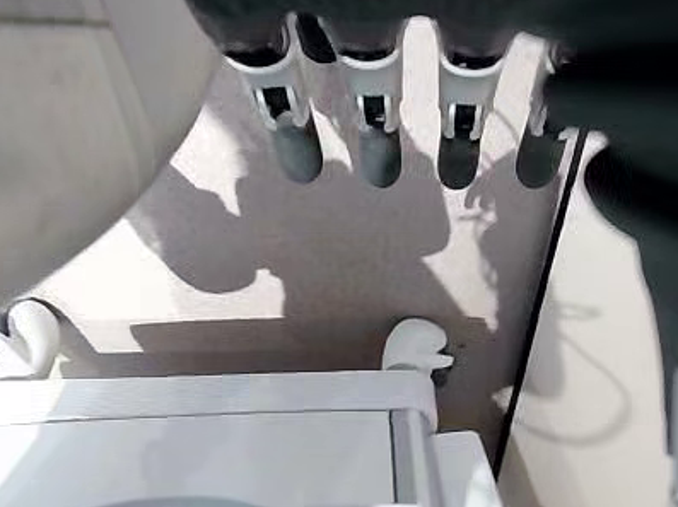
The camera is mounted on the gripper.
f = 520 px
Q: Depth estimate for the surface at <202, 340>, please. Report lengths in m. Format: JSON
A: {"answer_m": 0.816}
Q: Between the surface at <328, 417> and the surface at <395, 461>, what's the distance (m)? Format: JSON
A: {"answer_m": 0.109}
Q: Looking at this photo, what's the depth of the surface at <374, 490> (m)? Format: JSON
A: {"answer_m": 0.525}
Q: What's the z-distance of the surface at <142, 256> from the camera (m)? Format: JSON
A: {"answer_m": 0.778}
Q: What distance is the surface at <328, 417> from the camera at (m)? Format: JSON
A: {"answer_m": 0.633}
Q: In this picture, how far from the camera is the surface at <395, 461> (m)? Format: JSON
A: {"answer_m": 0.560}
Q: Compute the depth of the surface at <284, 205> in camera coordinates. Report lengths in m. Format: JSON
A: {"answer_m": 0.731}
Q: The surface at <632, 304> — depth (m)? Format: JSON
A: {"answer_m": 0.541}
